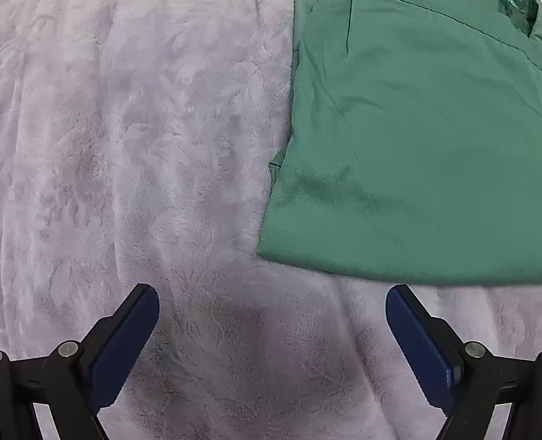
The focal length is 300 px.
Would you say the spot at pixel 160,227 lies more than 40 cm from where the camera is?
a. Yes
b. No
b. No
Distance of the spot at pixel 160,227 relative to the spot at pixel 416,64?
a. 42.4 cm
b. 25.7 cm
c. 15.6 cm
b. 25.7 cm
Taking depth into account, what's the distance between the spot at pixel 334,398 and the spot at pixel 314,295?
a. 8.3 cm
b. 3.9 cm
a. 8.3 cm
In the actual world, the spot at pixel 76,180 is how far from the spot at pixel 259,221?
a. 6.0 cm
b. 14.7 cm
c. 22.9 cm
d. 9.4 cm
b. 14.7 cm
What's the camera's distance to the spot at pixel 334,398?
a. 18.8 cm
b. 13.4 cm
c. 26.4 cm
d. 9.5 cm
a. 18.8 cm
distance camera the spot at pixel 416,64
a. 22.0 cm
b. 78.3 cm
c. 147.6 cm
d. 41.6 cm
a. 22.0 cm
